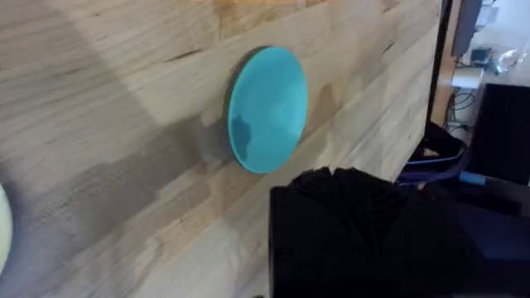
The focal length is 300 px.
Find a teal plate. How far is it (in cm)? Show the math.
Location: (267, 108)
Edges: (267, 47), (267, 172)
Span in pixels = 172 − 47 = 125 px
Physical span ≈ 11.4 cm
Distance from the camera = focal length × physical span / span in pixels = 300 × 11.4 / 125 = 27.4 cm
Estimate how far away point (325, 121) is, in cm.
38.1
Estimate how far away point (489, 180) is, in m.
2.118
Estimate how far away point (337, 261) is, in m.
0.118
